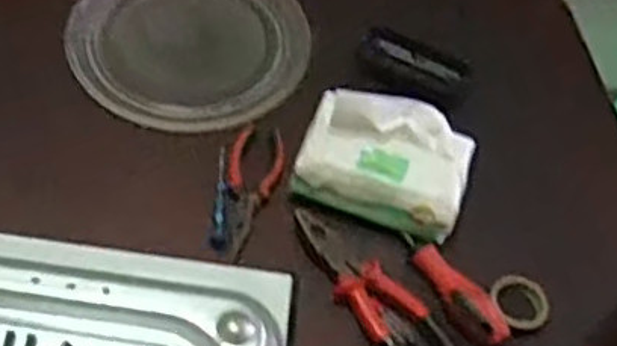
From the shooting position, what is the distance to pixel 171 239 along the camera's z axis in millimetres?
1084

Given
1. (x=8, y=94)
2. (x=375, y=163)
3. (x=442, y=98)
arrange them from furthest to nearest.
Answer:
1. (x=8, y=94)
2. (x=442, y=98)
3. (x=375, y=163)

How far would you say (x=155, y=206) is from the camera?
1.07 meters

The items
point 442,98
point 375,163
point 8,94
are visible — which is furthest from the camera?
point 8,94

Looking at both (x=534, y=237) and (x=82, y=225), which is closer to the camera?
(x=534, y=237)

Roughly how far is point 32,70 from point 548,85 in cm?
58.9

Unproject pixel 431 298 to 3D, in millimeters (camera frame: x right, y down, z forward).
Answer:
(101, 106, 744)

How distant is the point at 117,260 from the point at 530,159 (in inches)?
23.44

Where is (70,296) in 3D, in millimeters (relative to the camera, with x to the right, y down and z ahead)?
(-125, 65, 439)

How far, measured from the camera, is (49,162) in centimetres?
104.5

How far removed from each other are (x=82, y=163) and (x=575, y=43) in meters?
0.58

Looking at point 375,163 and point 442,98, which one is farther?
point 442,98

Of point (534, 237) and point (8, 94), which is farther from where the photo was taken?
point (8, 94)

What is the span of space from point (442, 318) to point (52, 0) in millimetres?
599

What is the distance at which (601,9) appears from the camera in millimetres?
1738

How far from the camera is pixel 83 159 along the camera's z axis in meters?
1.05

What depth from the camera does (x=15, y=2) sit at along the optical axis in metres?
1.00

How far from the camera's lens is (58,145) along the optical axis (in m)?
1.05

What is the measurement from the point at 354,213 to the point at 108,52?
306 millimetres

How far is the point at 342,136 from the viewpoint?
75.2 cm

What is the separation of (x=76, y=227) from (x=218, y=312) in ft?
2.18

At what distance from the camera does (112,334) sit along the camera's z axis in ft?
1.41

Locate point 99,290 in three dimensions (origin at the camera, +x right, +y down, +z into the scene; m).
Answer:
(-0.111, 0.062, 0.443)
